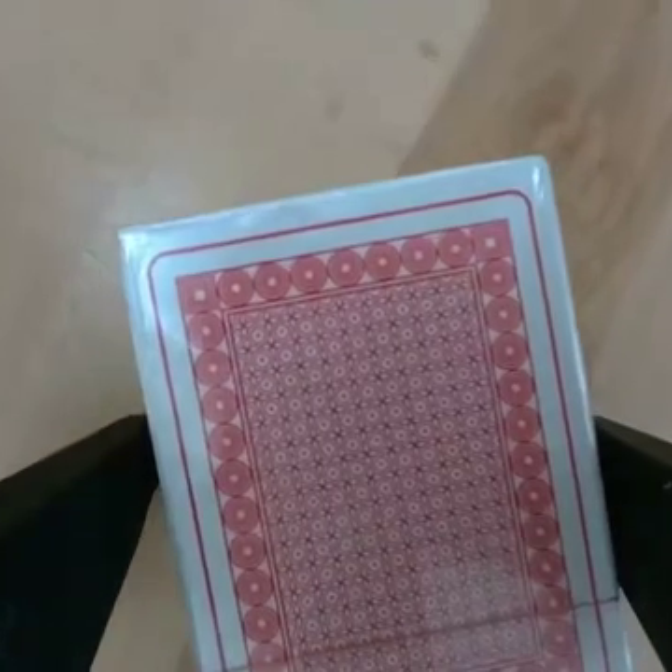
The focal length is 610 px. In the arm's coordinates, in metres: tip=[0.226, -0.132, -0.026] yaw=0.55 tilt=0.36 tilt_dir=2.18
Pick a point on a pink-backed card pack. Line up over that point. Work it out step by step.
Pink-backed card pack: pixel (351, 314)
Where the gripper would land: (367, 446)
Gap right in the picture ≈ -0.004 m
Gap up in the picture ≈ 0.022 m
Picture right, in the arm's axes = (cos(yaw), sin(yaw)) = (cos(0.55), sin(0.55)) = (0.853, 0.523)
Picture up, in the arm's axes = (-sin(yaw), cos(yaw)) = (-0.523, 0.853)
Move = gap right × picture right + gap up × picture up = -0.004 × (0.853, 0.523) + 0.022 × (-0.523, 0.853) = (-0.015, 0.017) m
New position = tip + move = (0.226, -0.132) + (-0.015, 0.017) = (0.211, -0.115) m
Length of the move = √((-0.015)² + 0.017²) = 0.023 m
Lined up before moving (within 0.02 m)? 0.023 ≥ 0.02, so no
